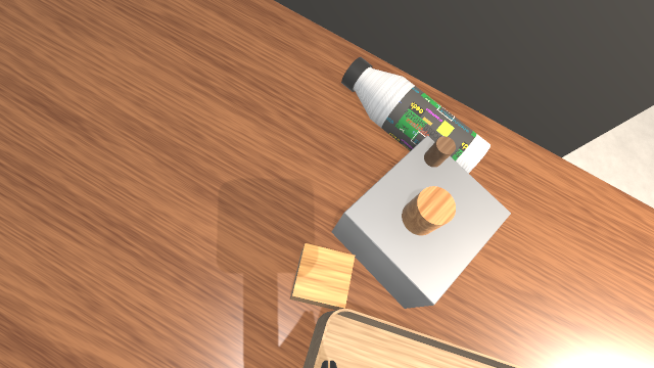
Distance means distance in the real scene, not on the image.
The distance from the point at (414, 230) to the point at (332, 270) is 2.6 inches.
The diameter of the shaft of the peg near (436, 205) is 1.0 inches.
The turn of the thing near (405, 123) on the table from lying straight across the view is 40 deg.
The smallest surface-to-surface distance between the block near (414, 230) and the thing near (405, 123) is 0.2 inches.
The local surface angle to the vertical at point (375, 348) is 90 deg.
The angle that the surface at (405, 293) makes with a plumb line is 0 deg.
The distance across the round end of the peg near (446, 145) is 0.6 inches.
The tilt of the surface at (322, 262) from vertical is 90 deg.
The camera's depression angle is 68 deg.
